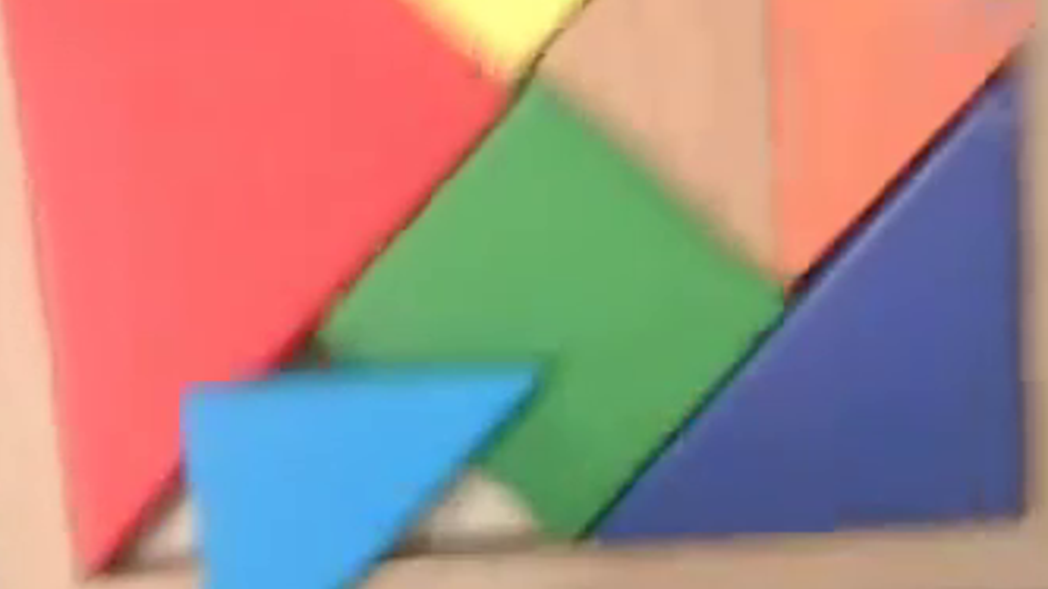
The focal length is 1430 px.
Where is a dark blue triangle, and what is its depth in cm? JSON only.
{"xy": [879, 366], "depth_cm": 16.0}
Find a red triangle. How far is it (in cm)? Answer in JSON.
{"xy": [171, 149], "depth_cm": 15.1}
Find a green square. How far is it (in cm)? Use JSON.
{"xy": [580, 278], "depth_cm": 15.5}
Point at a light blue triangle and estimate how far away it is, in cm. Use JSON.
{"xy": [300, 496], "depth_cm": 15.3}
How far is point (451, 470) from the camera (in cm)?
15.4
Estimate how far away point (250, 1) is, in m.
0.15
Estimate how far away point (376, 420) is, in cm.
15.2
